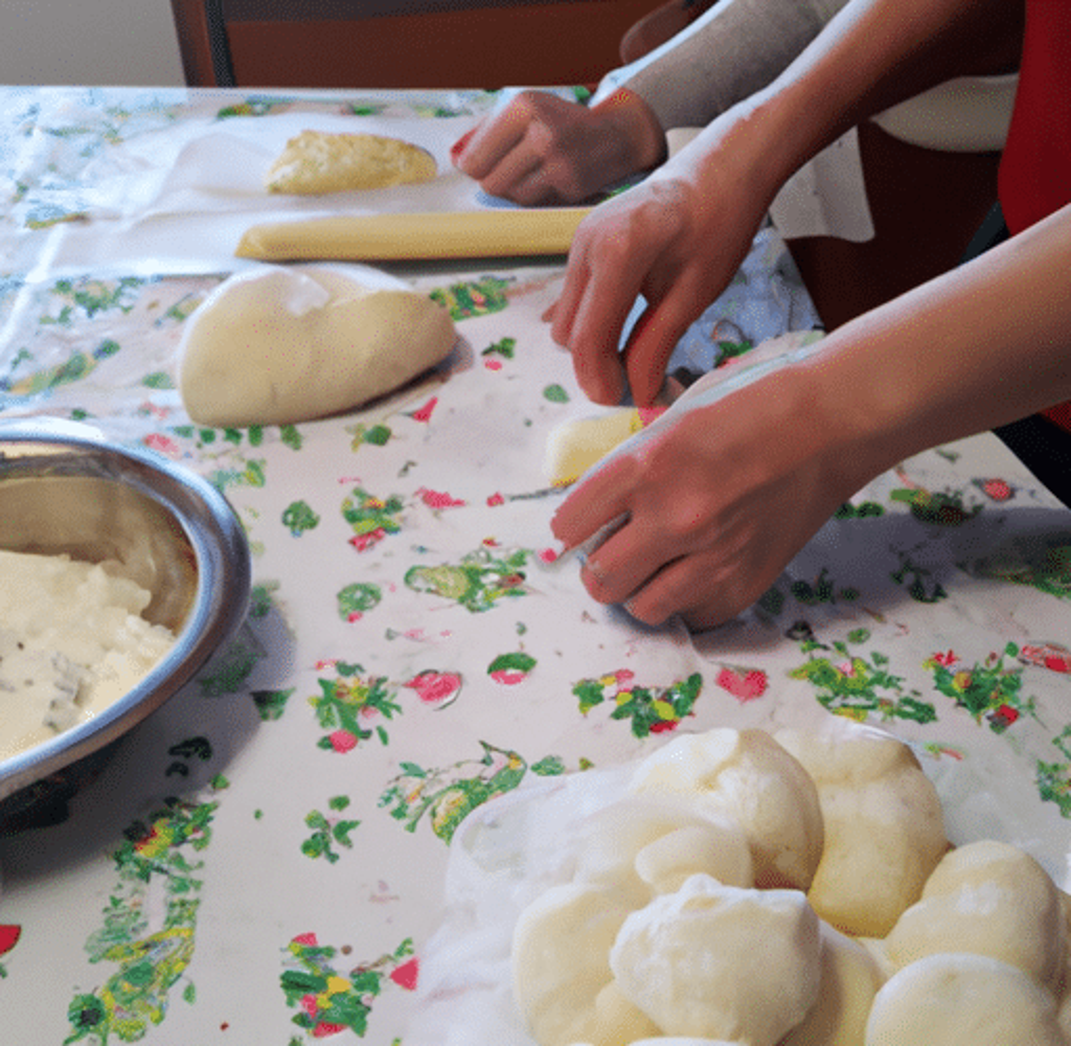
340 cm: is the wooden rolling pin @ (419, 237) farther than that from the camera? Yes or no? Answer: No.
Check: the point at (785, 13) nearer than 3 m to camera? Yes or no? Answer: Yes.
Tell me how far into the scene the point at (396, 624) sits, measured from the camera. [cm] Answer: 118.0 cm.
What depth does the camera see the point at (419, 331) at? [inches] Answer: 54.1 in.
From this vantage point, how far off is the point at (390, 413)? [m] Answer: 1.375 m.
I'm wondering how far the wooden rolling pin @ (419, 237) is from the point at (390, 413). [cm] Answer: 21.5 cm.
